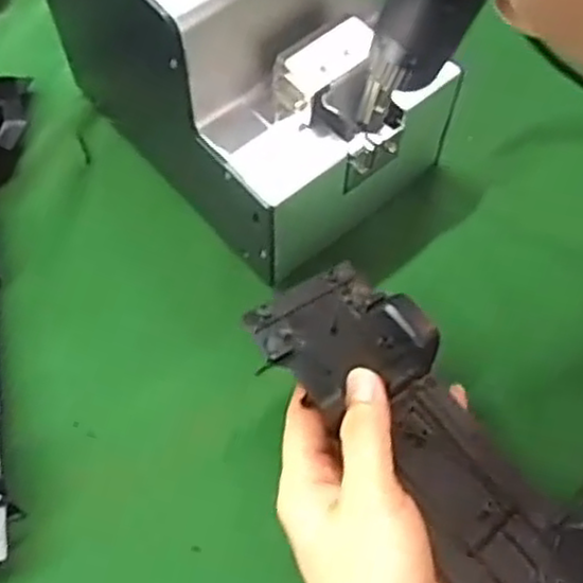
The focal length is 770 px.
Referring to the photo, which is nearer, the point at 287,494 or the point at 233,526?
the point at 287,494

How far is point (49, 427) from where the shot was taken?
369mm

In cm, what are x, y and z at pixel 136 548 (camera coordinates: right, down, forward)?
(-7.0, 11.6, 34.6)

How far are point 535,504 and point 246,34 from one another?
245 millimetres

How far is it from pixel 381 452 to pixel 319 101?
156 mm

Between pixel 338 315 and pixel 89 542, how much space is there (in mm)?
152

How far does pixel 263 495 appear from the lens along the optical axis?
0.358 metres

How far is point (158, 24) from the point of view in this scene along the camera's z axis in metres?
0.306

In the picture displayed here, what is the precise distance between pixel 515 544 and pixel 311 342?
12.0 centimetres

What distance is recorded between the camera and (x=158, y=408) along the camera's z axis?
37.6 cm

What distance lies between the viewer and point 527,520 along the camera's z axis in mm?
326

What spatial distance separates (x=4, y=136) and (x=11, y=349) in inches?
5.22

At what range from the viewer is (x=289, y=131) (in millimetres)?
358

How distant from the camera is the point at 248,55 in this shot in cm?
35.4

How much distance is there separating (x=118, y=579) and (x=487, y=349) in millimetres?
212

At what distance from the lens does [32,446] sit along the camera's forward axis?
0.363 m

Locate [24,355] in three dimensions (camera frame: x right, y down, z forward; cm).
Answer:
(-13.2, 3.2, 38.1)

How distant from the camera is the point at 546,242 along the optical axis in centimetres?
41.0

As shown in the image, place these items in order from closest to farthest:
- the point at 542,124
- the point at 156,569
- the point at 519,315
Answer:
the point at 156,569 < the point at 519,315 < the point at 542,124

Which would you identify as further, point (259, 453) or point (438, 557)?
point (259, 453)

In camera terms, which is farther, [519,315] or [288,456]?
[519,315]

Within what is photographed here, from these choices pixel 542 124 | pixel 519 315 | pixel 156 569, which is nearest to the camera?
pixel 156 569

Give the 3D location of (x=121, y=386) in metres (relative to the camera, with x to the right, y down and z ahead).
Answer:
(-0.084, 0.047, 0.380)
